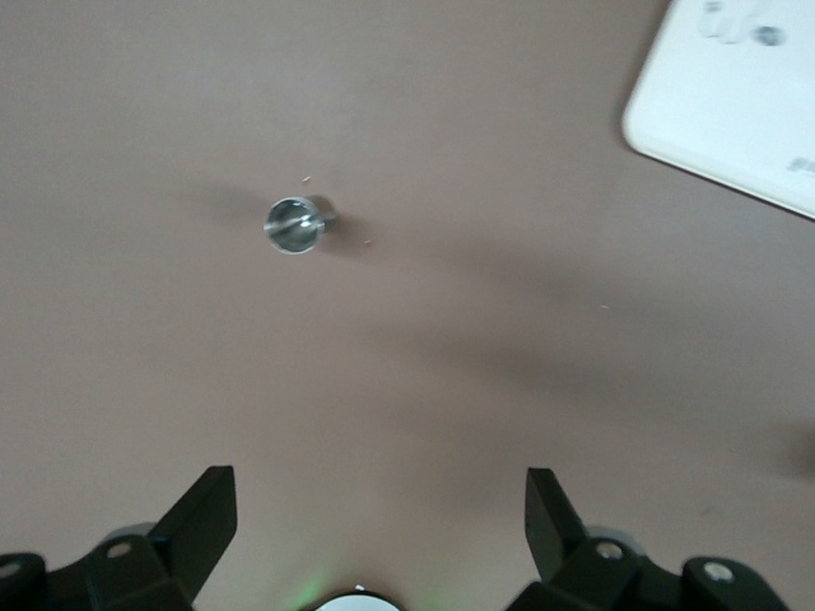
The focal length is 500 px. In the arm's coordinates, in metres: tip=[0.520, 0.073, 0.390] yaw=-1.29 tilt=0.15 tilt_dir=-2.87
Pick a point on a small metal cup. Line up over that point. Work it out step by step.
Small metal cup: at (298, 222)
Going straight down, the gripper lands at: (402, 281)
Gap right in the picture ≈ -0.086 m
Gap up in the picture ≈ 0.074 m
Picture right, in the arm's axes = (cos(yaw), sin(yaw)) = (cos(-1.29), sin(-1.29)) = (0.277, -0.961)
Picture up, in the arm's axes = (-sin(yaw), cos(yaw)) = (0.961, 0.277)
Move = gap right * picture right + gap up * picture up = -0.086 * (0.277, -0.961) + 0.074 * (0.961, 0.277) = (0.047, 0.103) m
Goal = tip + move = (0.520, 0.073) + (0.047, 0.103) = (0.567, 0.176) m
Length of the move = sqrt(0.047^2 + 0.103^2) = 0.113 m
Already lined up (within 0.02 m)? 0.113 >= 0.02, so no
